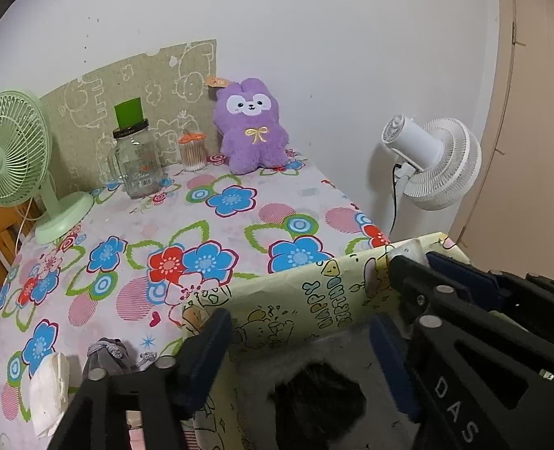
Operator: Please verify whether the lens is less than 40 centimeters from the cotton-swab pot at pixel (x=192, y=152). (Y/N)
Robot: N
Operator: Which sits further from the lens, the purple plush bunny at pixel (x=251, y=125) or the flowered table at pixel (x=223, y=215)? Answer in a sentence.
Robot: The farther one is the purple plush bunny.
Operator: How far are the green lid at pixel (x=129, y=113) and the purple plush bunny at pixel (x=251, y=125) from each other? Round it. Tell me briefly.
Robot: Around 23 centimeters.
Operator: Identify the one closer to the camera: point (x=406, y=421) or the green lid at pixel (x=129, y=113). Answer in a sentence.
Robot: It looks like point (x=406, y=421) is nearer.
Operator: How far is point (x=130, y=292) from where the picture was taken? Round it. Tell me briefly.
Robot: Depth: 26 centimeters.
